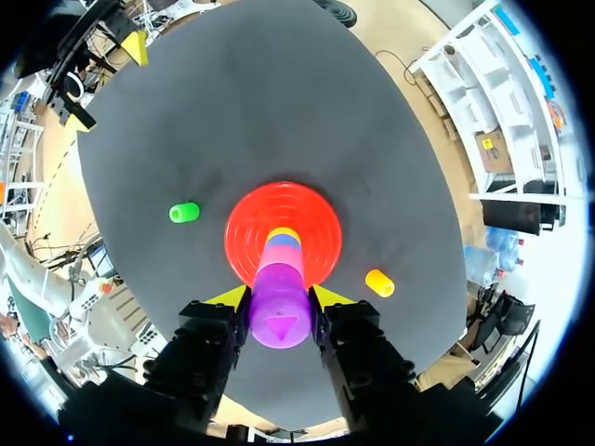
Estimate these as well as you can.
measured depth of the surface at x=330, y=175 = 28.9 cm
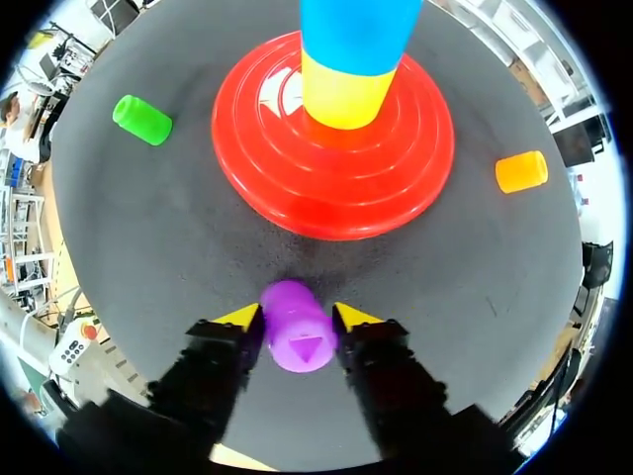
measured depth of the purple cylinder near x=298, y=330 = 7.9 cm
